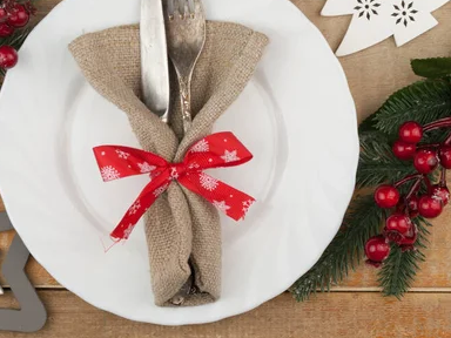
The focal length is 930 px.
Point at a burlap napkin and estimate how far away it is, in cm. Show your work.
Position in the image: (210, 96)
Edge pixels: (135, 26), (189, 305)
Apparent span = √((189 − 135)² + (305 − 26)²) = 284 px
Real span ≈ 19.1 cm
Distance = focal length × real span ÷ apparent span = 930 × 19.1 ÷ 284 = 62.5 cm
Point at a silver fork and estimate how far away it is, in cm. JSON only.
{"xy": [183, 27], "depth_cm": 63.4}
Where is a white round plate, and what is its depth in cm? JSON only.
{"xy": [261, 116], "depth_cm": 65.3}
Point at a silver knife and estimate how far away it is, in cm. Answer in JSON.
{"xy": [154, 31], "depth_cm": 63.0}
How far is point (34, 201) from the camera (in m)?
0.638
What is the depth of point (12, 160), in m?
0.636
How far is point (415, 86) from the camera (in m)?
0.652
